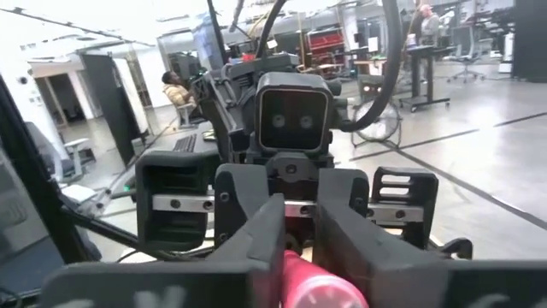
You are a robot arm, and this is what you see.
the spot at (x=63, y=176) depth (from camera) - 288.8 centimeters.
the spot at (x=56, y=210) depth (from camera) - 53.3 centimeters.
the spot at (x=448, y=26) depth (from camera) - 488.6 centimeters.
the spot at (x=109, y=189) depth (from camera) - 327.5 centimeters.
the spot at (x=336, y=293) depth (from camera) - 6.1 centimeters.
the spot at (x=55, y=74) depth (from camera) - 437.0 centimeters.
